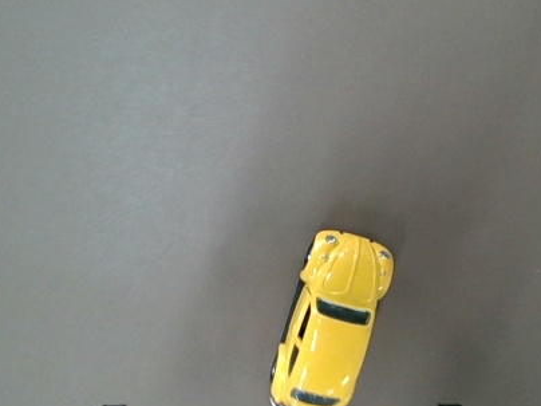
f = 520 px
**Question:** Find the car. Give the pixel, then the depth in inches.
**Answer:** [332, 327], 10.6 inches

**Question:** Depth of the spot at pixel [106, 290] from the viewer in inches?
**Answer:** About 11.7 inches.

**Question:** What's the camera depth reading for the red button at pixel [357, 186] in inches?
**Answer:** Not in view.

